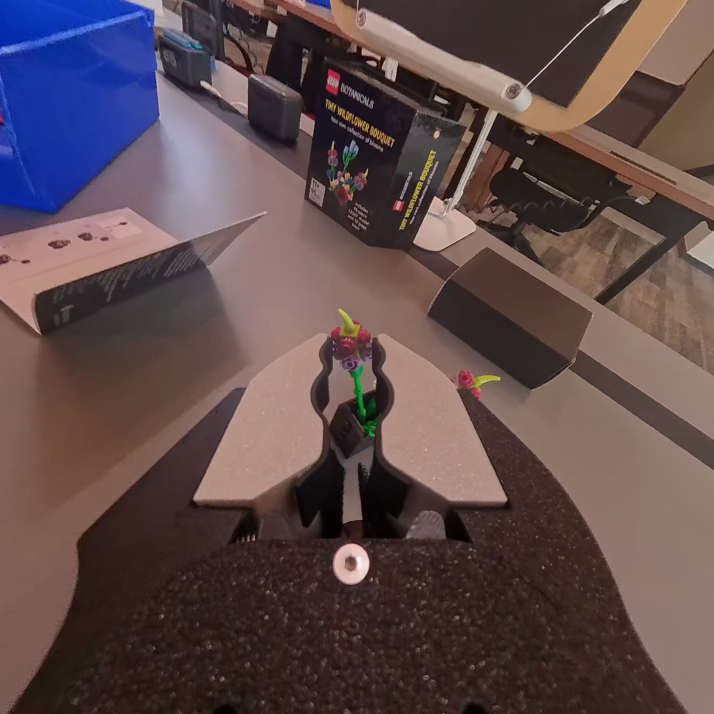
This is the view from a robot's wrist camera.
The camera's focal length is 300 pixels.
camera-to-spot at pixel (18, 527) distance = 13.0 cm.
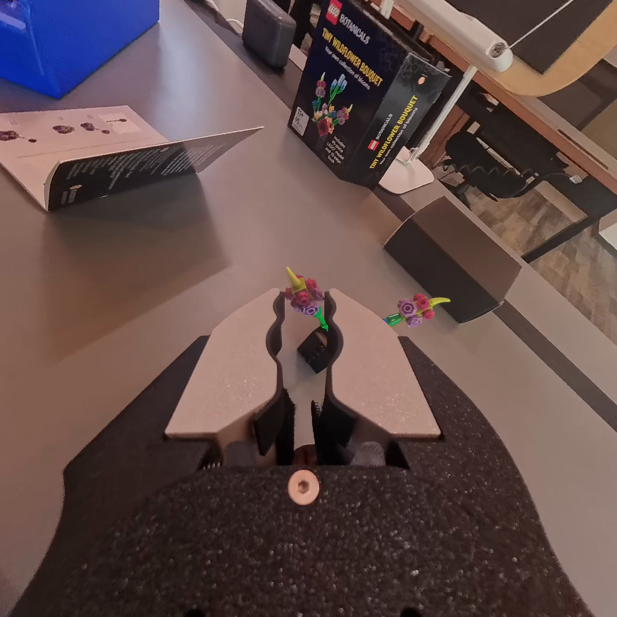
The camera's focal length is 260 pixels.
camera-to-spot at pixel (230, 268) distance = 20.8 cm.
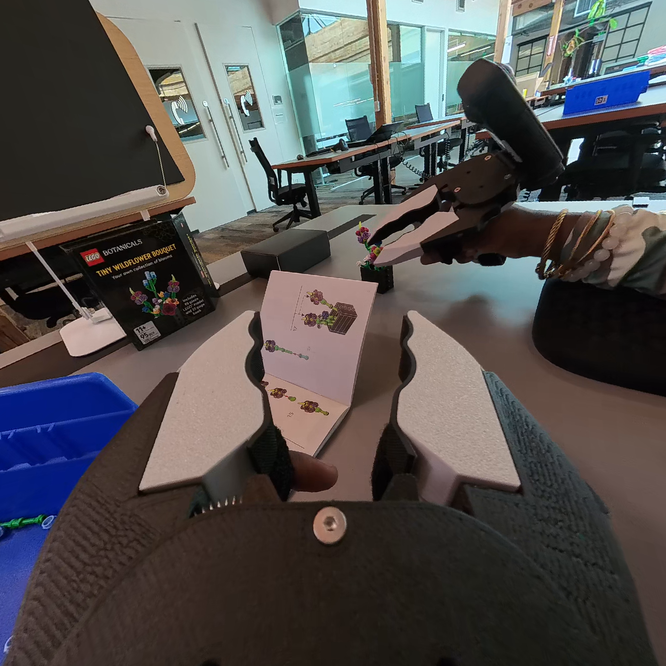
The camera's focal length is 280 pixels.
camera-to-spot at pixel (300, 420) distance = 22.0 cm.
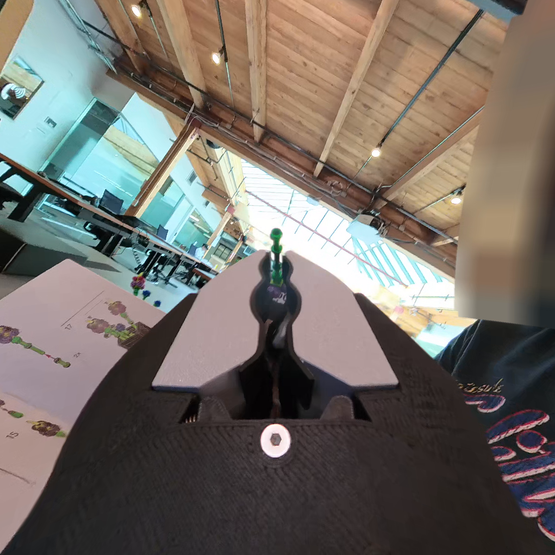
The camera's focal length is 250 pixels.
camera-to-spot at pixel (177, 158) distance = 452.3 cm.
